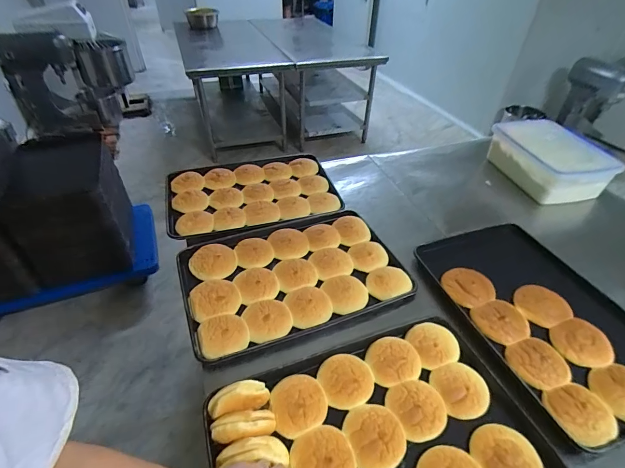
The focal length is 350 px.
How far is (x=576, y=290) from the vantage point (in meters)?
0.92

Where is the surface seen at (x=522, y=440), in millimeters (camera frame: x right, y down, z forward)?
(390, 385, 643)

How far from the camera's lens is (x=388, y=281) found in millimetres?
930

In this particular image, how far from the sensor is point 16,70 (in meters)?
2.08

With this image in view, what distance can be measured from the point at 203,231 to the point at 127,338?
853 millimetres

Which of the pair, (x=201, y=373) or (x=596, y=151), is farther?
(x=201, y=373)

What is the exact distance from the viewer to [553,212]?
1249 mm

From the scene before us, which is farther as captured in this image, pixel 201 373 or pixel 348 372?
pixel 201 373

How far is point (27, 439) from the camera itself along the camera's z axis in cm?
28.4

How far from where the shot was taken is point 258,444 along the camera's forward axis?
600 mm

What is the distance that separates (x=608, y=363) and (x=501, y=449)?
33.7cm

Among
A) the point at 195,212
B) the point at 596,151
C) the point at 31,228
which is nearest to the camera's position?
the point at 195,212

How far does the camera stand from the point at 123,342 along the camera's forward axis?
1551 millimetres

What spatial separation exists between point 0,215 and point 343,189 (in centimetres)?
128.3

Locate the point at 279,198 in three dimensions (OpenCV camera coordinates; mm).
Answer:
(-114, -125, 1204)

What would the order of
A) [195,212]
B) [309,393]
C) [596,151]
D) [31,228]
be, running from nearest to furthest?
[309,393] < [195,212] < [596,151] < [31,228]

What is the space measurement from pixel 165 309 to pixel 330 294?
1089 millimetres

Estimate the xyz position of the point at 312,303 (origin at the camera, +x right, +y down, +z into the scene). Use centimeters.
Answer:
(0.1, 17.4, 86.6)

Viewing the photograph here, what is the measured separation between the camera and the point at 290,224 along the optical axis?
1105mm

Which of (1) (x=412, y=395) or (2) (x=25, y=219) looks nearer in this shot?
(1) (x=412, y=395)

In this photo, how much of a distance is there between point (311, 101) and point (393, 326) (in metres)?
2.29

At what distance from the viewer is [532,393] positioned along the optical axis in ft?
2.37

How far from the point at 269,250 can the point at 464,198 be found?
72.4cm
